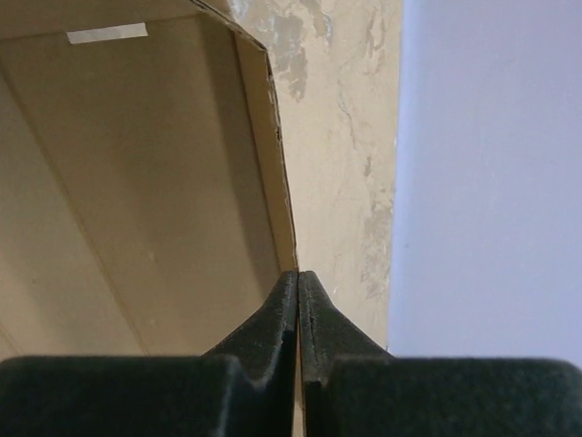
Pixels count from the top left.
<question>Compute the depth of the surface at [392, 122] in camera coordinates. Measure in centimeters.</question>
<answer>Its depth is about 48.1 centimetres.</answer>
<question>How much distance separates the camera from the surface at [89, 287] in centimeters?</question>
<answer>Close to 22.7 centimetres.</answer>
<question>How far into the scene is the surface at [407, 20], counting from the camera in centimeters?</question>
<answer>Approximately 47.7 centimetres.</answer>
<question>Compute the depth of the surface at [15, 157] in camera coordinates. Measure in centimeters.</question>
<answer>Looks like 18.5 centimetres.</answer>
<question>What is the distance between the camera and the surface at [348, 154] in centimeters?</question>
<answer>Approximately 41.9 centimetres.</answer>
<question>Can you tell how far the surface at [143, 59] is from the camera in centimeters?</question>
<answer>I'd estimate 20.3 centimetres.</answer>
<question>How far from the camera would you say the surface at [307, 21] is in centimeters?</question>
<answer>About 32.0 centimetres from the camera.</answer>
